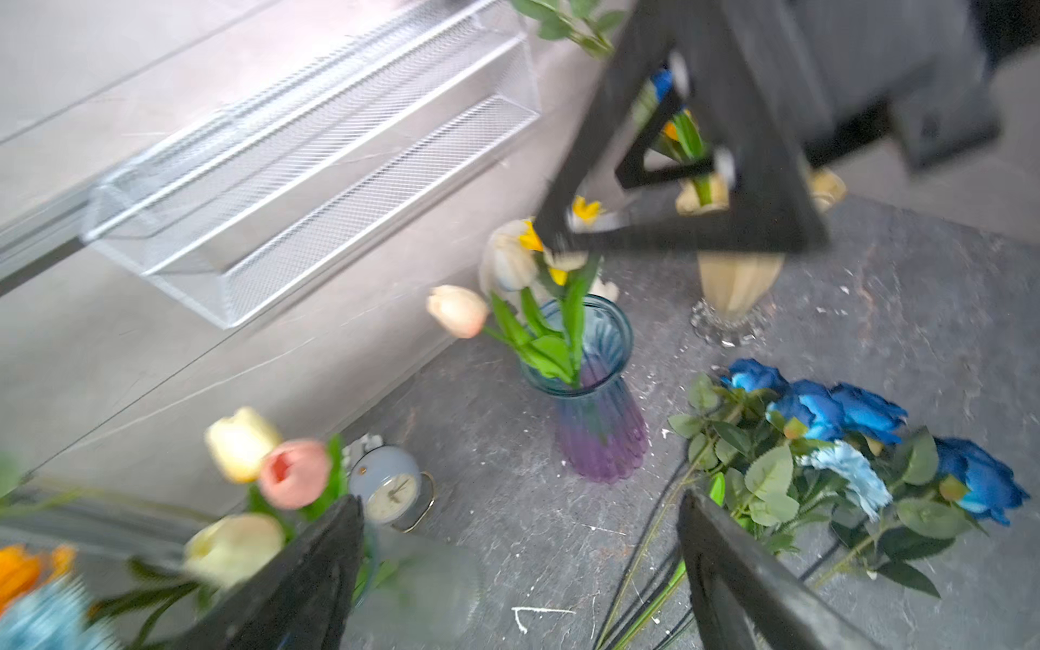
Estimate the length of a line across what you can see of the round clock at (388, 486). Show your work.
Actual size ≈ 9.2 cm
Opposite edges: (368, 453), (404, 512)
Size in the image = √((404 − 368)² + (512 − 453)²) = 69 px
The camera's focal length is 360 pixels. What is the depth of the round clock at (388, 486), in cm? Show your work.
Depth = focal length × actual size ÷ size in the image = 360 × 9.2 ÷ 69 = 48.0 cm
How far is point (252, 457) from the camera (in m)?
0.245
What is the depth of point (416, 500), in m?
0.506
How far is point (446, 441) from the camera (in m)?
0.550
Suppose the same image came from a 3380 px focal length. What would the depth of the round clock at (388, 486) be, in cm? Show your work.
Depth = focal length × actual size ÷ size in the image = 3380 × 9.2 ÷ 69 = 450.7 cm
